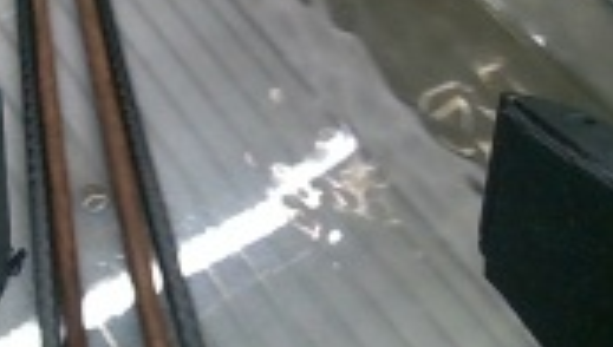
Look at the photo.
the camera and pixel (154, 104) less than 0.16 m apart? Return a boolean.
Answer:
False
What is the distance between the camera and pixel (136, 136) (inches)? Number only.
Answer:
8.3
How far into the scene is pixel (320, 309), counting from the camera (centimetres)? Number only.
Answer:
20.3
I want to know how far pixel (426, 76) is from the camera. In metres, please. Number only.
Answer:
0.195
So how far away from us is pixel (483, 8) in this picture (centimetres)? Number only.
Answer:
17.1
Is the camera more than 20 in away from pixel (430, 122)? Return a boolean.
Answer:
False
